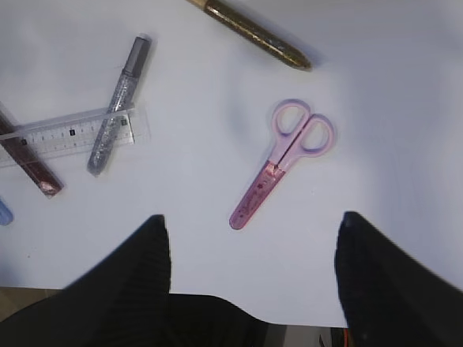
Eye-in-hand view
gripper advance needed to reach the pink scissors seen at (280, 162) = 185 mm.
the pink scissors seen at (280, 162) L/R of the jaws = Right.
